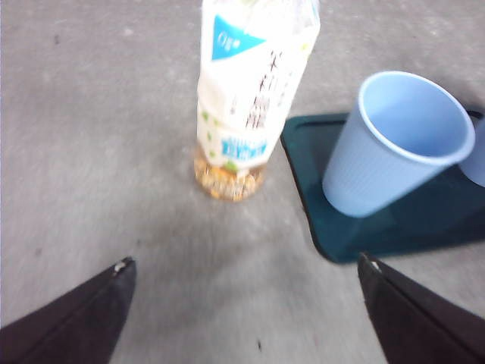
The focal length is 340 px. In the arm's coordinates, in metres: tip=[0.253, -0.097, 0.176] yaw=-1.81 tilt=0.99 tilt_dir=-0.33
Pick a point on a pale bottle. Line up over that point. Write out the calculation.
Pale bottle: pixel (250, 100)
Where the gripper would land: (221, 351)
Error right in the image ≈ 0.004 m
Error up in the image ≈ 0.112 m
Image right, in the arm's axes = (cos(yaw), sin(yaw)) = (cos(-1.81), sin(-1.81)) = (-0.237, -0.972)
Image up, in the arm's axes = (-sin(yaw), cos(yaw)) = (0.972, -0.237)
Move = error right · image right + error up · image up = 0.004 · (-0.237, -0.972) + 0.112 · (0.972, -0.237) = (0.108, -0.030) m
Target = tip + move = (0.253, -0.097) + (0.108, -0.030) = (0.361, -0.127) m
Distance to move = √(0.108² + (-0.030)²) = 0.112 m
Lined up already (within 0.02 m)? 0.112 ≥ 0.02, so no
